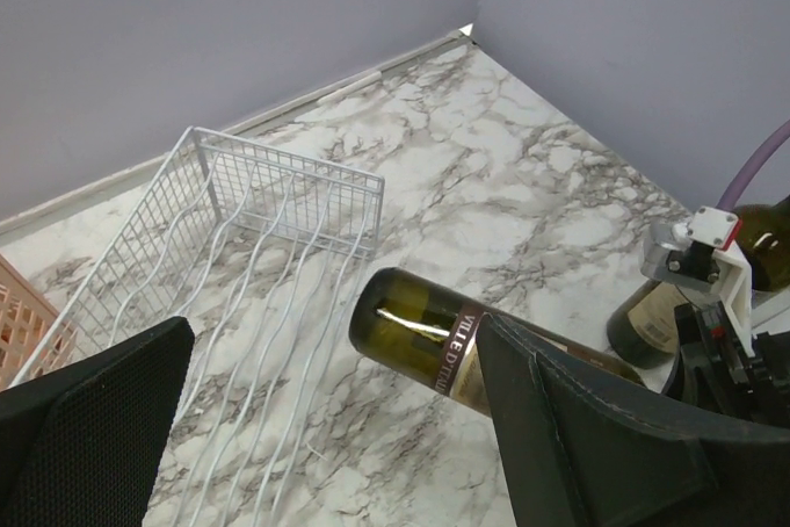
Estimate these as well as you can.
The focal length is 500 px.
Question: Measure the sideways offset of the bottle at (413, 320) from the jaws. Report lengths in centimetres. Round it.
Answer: right 5 cm

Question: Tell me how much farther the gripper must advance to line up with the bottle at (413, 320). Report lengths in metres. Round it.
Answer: around 0.12 m

